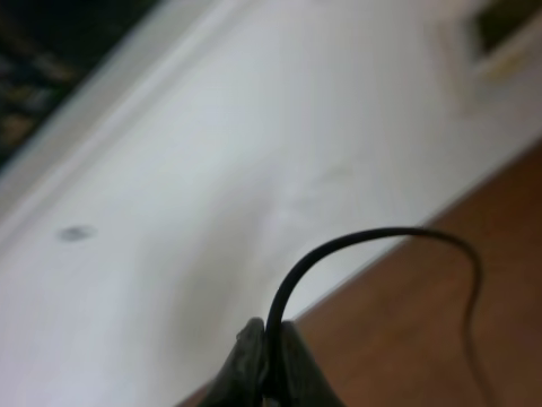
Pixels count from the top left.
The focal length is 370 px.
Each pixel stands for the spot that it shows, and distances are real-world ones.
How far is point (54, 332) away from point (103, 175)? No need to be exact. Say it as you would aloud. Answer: twenty-one centimetres
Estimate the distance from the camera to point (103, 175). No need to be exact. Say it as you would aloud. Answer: twenty-nine centimetres
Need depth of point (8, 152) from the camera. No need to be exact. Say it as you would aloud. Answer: thirty-one centimetres
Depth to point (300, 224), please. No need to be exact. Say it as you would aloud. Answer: forty-one centimetres
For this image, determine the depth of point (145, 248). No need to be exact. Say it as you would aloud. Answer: thirty-six centimetres
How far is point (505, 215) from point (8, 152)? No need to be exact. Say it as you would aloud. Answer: fifty-two centimetres
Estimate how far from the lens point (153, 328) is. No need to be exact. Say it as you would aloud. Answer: forty-four centimetres
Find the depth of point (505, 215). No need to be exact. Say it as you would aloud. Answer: forty-four centimetres
